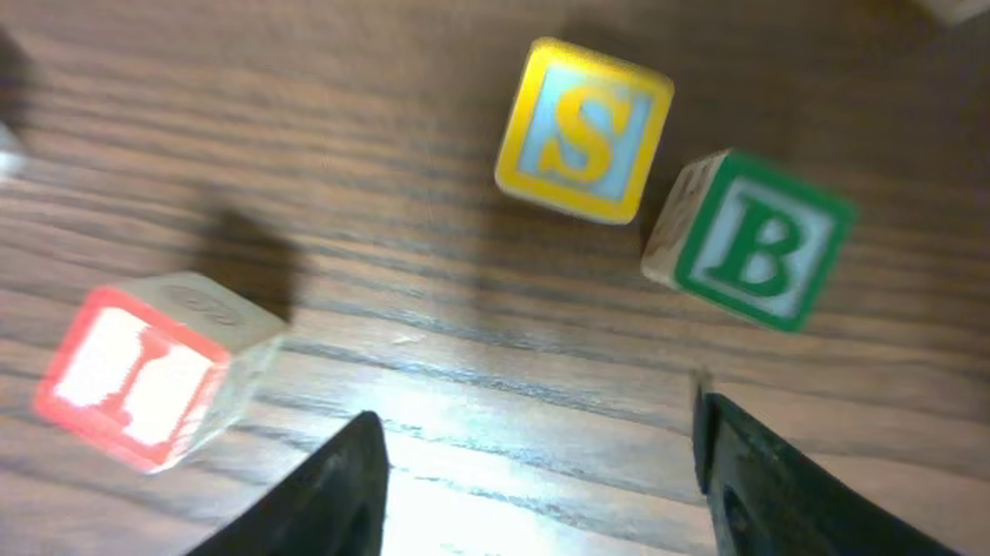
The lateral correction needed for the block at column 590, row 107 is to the right.
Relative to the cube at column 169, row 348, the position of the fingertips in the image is lower.
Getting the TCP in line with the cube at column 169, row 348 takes 3 in to the left and 0 in up.
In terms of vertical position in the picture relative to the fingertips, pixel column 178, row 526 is further down.
